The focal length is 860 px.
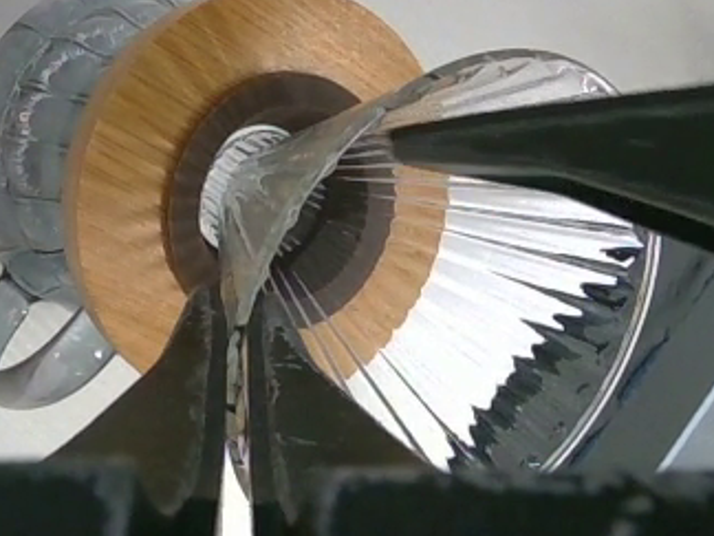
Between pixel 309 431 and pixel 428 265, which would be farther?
pixel 428 265

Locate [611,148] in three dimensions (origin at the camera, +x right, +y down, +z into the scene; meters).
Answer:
(0.031, -0.015, 0.111)

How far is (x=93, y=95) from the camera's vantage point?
0.175m

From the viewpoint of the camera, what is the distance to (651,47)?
0.433m

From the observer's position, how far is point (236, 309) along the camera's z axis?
140mm

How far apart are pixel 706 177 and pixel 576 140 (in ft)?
0.060

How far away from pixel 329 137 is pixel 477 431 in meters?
0.080

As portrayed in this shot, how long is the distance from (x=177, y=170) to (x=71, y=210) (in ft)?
0.076

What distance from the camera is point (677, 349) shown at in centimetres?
49.0

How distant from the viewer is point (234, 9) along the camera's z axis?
0.179 metres

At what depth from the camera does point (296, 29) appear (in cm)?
18.8

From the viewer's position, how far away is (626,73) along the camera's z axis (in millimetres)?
425

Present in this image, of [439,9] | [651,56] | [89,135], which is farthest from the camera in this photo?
[651,56]

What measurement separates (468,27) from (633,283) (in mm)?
185

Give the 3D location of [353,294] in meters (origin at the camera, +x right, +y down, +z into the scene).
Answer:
(-0.001, 0.006, 0.196)

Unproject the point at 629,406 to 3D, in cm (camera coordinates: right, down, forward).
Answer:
(14.0, 7.1, 47.5)

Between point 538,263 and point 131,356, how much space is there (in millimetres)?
94

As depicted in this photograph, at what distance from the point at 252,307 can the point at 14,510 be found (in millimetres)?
104

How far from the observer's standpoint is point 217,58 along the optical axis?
178 millimetres

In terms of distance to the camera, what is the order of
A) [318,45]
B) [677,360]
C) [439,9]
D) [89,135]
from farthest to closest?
[677,360] → [439,9] → [318,45] → [89,135]

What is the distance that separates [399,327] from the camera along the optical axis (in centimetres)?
20.2

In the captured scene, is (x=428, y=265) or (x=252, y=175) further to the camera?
(x=428, y=265)

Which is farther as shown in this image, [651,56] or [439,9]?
[651,56]
